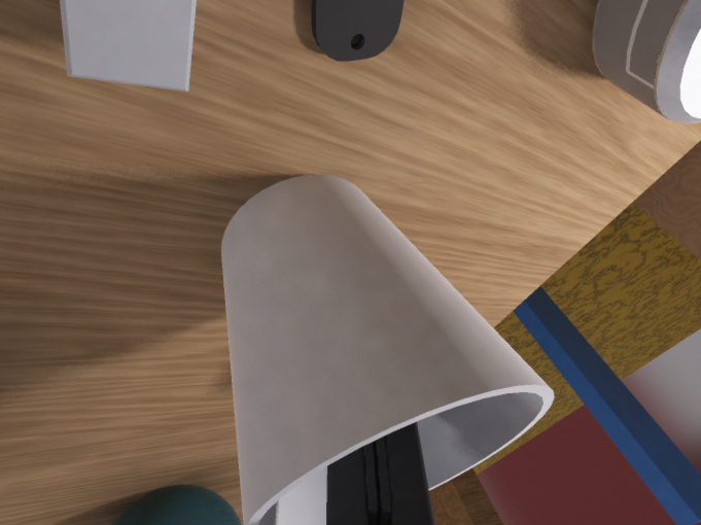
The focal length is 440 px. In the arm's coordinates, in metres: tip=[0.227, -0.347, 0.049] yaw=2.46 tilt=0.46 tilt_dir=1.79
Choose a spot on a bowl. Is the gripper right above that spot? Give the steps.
Bowl: pixel (173, 521)
Going straight down, the gripper lands at: (302, 269)
Error right in the image ~ -0.103 m
Error up in the image ~ -0.171 m
Image right, in the arm's axes = (cos(yaw), sin(yaw)) = (cos(2.46), sin(2.46)) = (-0.777, 0.630)
Image up, in the arm's axes = (-sin(yaw), cos(yaw)) = (-0.630, -0.777)
Move = error right * image right + error up * image up = -0.103 * (-0.777, 0.630) + (-0.171) * (-0.630, -0.777) = (0.188, 0.068) m
Target = tip + move = (0.227, -0.347) + (0.188, 0.068) = (0.415, -0.279) m
Distance to move = sqrt(0.188**2 + 0.068**2) = 0.200 m
Lined up (within 0.02 m)? 0.200 >= 0.02, so no
